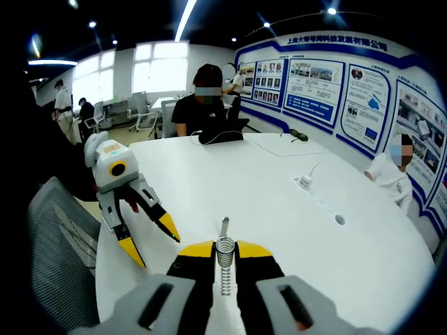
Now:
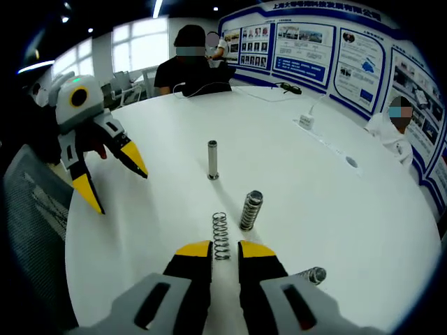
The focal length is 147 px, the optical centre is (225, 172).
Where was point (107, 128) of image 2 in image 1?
[143, 195]
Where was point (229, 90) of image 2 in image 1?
[241, 139]
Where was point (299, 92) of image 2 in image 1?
[306, 139]
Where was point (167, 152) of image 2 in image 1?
[187, 209]
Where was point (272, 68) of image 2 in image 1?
[283, 105]
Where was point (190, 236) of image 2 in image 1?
hidden
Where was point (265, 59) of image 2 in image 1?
[277, 96]
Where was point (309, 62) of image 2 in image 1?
[318, 101]
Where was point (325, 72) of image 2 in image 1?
[333, 112]
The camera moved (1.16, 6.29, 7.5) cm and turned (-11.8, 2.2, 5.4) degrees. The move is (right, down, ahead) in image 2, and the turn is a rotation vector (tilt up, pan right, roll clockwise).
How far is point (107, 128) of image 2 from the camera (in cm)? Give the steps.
Match in image 1: (143, 195)
Lens distortion: too large to triangulate
Estimated depth ≈ 13.7 cm
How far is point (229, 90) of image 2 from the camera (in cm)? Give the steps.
Match in image 1: (241, 139)
Lens distortion: too large to triangulate
Estimated depth ≈ 62.4 cm
